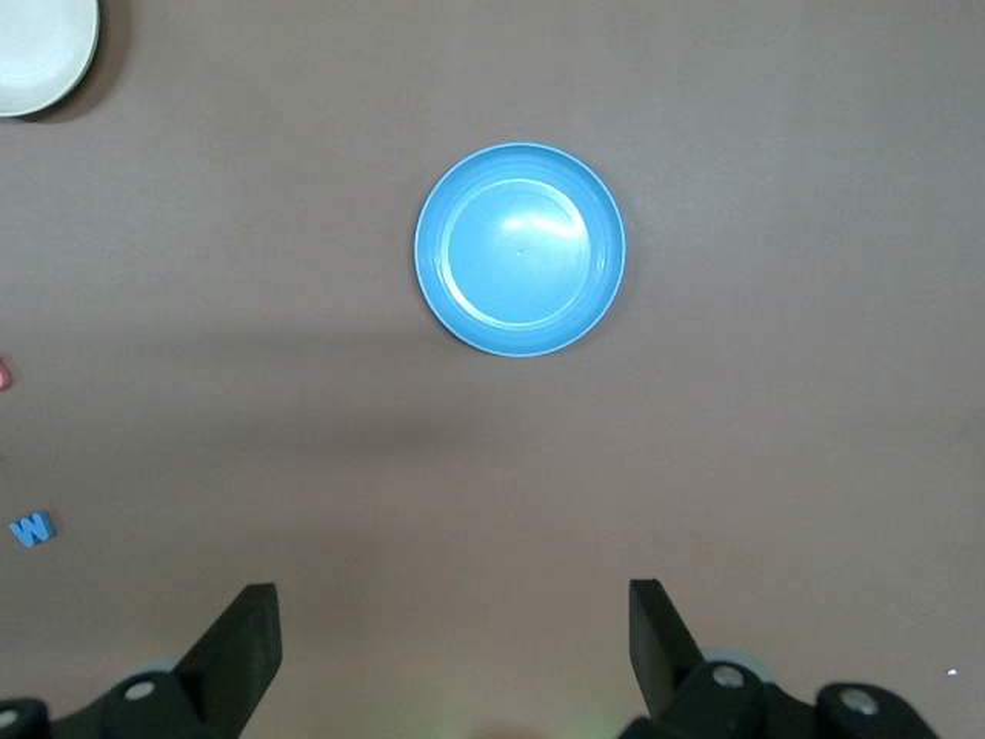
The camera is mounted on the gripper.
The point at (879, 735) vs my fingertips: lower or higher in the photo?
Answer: lower
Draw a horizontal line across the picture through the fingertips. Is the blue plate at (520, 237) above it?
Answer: yes
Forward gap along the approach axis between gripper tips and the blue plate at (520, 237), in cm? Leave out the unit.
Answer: 42.6
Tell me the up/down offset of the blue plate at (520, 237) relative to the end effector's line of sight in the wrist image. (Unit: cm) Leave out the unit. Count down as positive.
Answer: -14.0
